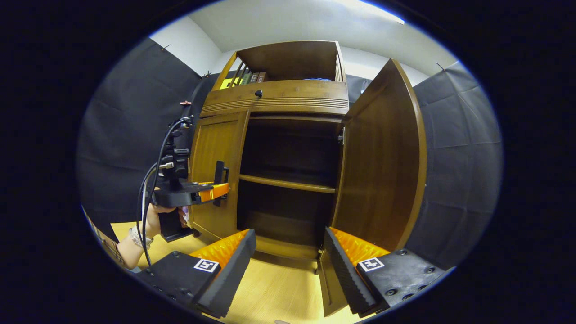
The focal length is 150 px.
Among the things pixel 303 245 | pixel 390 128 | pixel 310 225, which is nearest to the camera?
pixel 390 128

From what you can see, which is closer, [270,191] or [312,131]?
[312,131]

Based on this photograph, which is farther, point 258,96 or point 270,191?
point 270,191

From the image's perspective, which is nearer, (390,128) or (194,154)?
(390,128)

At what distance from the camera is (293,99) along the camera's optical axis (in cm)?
40.0

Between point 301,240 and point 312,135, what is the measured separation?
0.53 metres

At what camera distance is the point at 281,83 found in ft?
1.38

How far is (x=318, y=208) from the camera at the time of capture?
686 mm

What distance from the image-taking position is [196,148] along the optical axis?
461 millimetres

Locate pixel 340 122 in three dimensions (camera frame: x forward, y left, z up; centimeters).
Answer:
(37.8, -15.0, 14.0)

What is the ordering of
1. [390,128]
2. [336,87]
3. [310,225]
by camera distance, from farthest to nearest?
[310,225] → [336,87] → [390,128]

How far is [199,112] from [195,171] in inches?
30.63

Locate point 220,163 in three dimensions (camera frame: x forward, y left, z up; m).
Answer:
(0.323, 0.167, 0.005)

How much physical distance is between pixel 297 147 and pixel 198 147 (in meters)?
0.45

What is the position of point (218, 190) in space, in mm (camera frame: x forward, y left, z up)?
(297, 159, -64)

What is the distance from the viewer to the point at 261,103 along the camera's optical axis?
0.42 m

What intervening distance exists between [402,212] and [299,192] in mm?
624

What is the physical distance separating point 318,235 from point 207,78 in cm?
166.0

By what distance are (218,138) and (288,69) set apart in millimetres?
732

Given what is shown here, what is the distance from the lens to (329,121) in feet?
1.26

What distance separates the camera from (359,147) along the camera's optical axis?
0.25 meters

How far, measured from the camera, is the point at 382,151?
0.16 meters

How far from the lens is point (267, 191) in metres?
0.73
